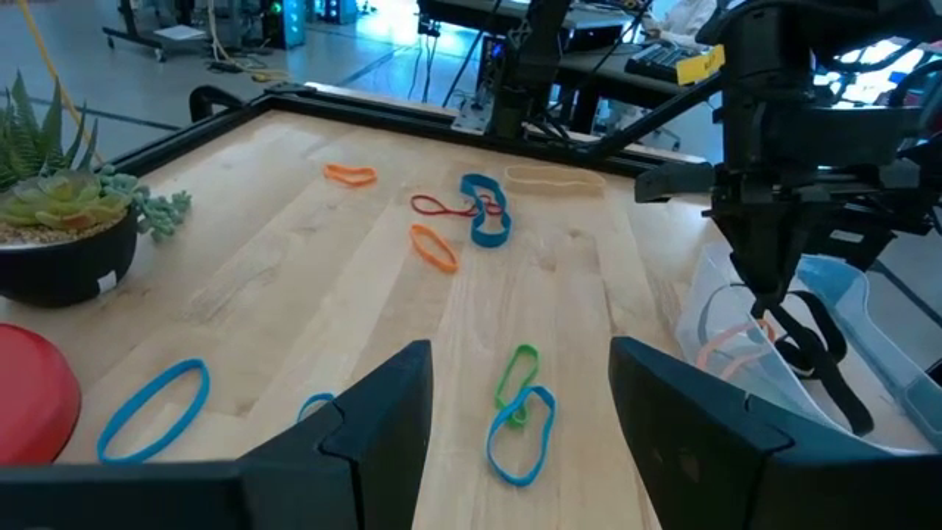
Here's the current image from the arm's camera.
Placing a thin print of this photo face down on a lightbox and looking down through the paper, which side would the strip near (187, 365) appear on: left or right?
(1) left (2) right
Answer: (2)
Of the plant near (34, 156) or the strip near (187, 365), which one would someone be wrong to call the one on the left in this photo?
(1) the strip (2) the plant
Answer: (1)
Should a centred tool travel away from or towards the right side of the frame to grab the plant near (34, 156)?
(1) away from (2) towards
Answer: (1)
